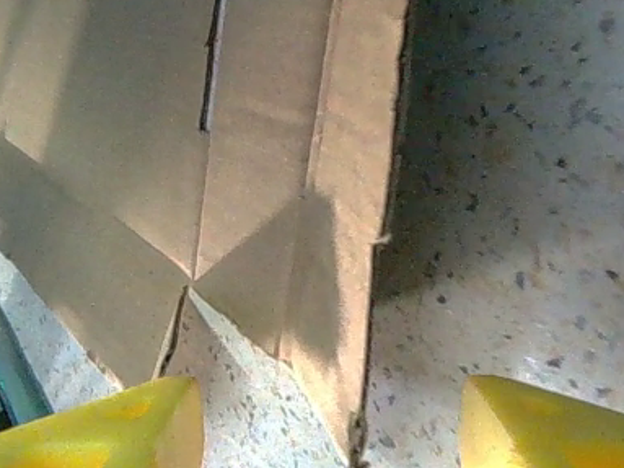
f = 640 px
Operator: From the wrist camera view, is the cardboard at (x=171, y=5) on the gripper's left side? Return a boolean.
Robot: true
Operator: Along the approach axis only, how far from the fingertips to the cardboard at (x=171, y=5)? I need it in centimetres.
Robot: 15.0 centimetres
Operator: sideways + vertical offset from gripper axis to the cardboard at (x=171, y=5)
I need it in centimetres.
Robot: left: 5.2 centimetres; up: 2.7 centimetres
